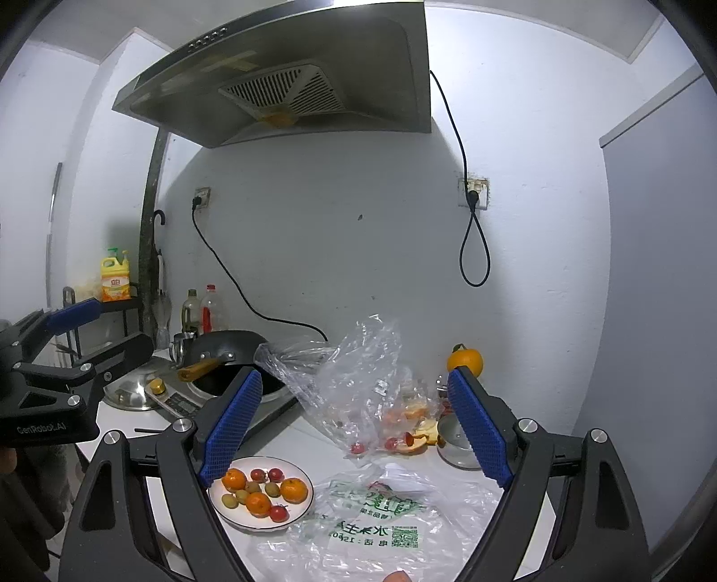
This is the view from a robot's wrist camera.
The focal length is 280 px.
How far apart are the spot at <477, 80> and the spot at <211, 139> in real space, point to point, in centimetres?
About 101.4 centimetres.
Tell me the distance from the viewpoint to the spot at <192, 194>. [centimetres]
About 98.3 centimetres.
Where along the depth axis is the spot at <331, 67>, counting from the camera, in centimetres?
About 49.7 centimetres.
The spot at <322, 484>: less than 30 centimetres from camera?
Nope.
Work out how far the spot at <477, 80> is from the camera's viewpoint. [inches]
About 26.4 inches.
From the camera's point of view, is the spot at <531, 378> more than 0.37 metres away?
Yep.
